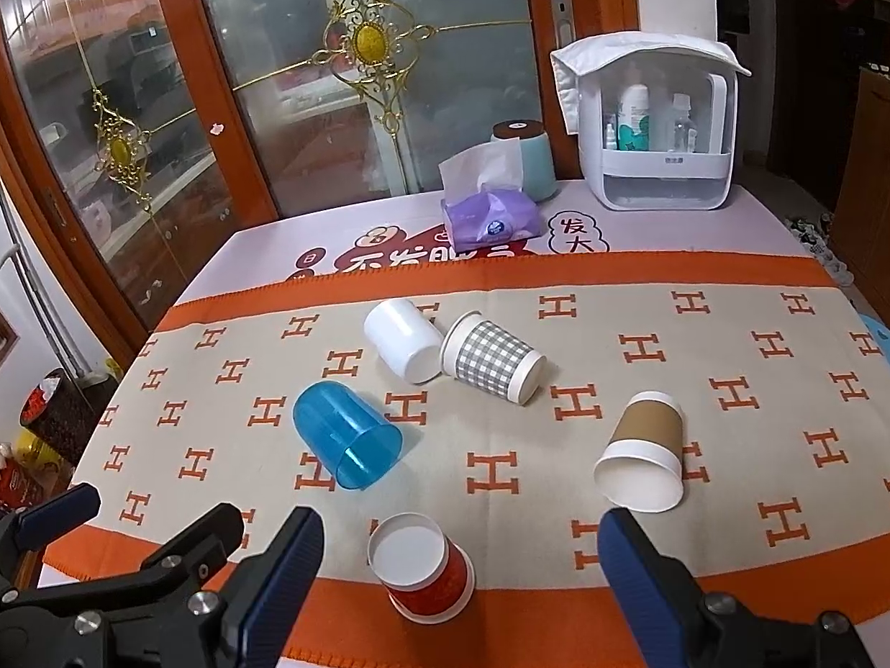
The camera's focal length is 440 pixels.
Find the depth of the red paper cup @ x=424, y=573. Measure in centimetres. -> 25.7 centimetres
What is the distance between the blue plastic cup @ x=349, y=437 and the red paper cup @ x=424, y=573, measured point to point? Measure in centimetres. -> 14.1 centimetres
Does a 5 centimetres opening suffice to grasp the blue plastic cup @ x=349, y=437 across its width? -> no
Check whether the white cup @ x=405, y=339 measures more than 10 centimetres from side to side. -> no
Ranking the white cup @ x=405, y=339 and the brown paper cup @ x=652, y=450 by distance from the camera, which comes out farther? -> the white cup
